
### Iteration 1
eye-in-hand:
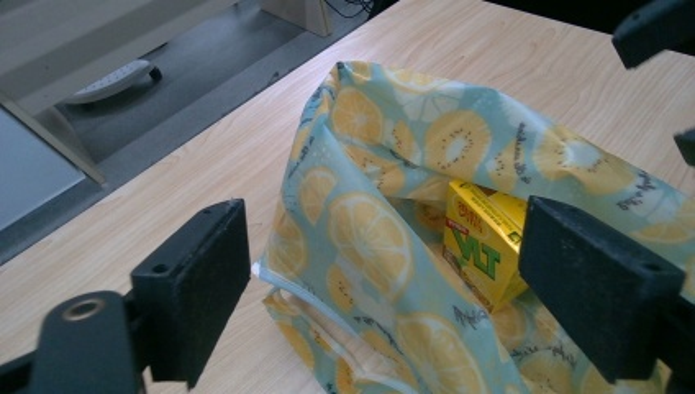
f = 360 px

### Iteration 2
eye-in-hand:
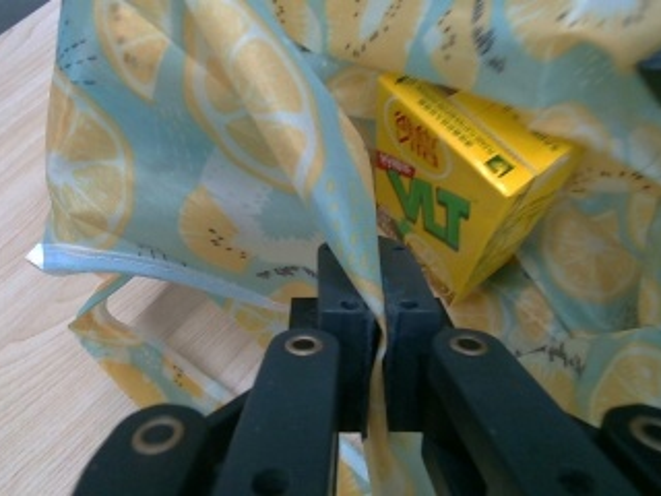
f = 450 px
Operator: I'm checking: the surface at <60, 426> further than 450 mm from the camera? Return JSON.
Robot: {"answer": false}
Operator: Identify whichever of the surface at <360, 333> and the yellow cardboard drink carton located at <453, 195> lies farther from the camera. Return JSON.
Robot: {"answer": "yellow cardboard drink carton located at <453, 195>"}
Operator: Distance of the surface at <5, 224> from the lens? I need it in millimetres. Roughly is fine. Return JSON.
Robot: {"answer_mm": 273}
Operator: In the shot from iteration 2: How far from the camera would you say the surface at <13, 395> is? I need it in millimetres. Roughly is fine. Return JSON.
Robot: {"answer_mm": 226}
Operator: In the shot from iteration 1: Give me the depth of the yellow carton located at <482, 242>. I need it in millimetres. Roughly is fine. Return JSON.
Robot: {"answer_mm": 231}
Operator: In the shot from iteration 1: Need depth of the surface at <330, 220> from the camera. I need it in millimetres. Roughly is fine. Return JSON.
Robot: {"answer_mm": 164}
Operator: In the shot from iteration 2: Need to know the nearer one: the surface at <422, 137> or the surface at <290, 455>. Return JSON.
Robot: {"answer": "surface at <290, 455>"}
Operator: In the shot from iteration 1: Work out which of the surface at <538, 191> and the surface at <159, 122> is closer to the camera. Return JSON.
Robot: {"answer": "surface at <538, 191>"}
